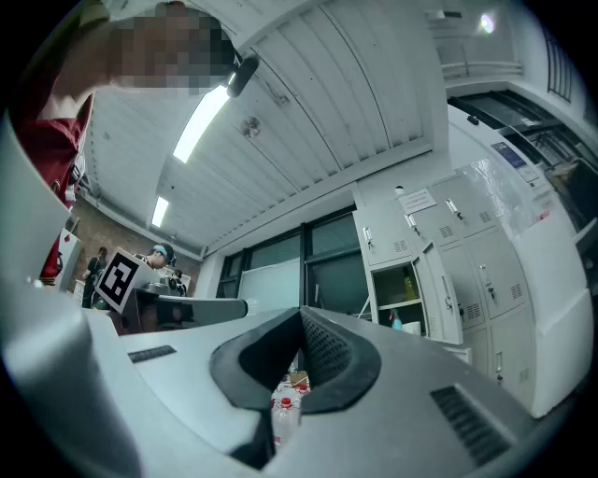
- what depth is the surface at (366, 137) at
- 1.45 m
- Let me know the depth of the surface at (320, 292).
- 1.84 m
- Tell me how far it is between the surface at (237, 157) and the surface at (366, 137).
- 1.71 m
- Camera distance of the surface at (237, 157)?
- 1.69 m
- What depth does the camera see the surface at (345, 203) at?
- 1.99 m
- Work out how far the surface at (181, 316) is from the camera's viewpoint.
- 0.13 m
- How far apart are the surface at (320, 292) and the surface at (345, 203) in real space, point to point?
- 1.33 m
